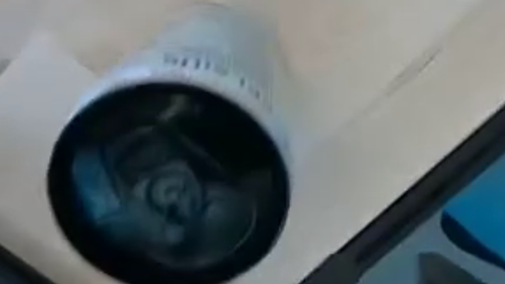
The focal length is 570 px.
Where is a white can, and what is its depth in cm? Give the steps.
Pixel: (166, 170)
Edges: (52, 160), (286, 140)
Size in the image = sqrt((286 - 52)**2 + (160 - 140)**2) = 235 px
Real size ~ 5.2 cm
Depth = focal length * real size / size in the image = 570 * 5.2 / 235 = 12.6 cm
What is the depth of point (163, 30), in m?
0.27
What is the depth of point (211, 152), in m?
0.13
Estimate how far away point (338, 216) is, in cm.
31.3
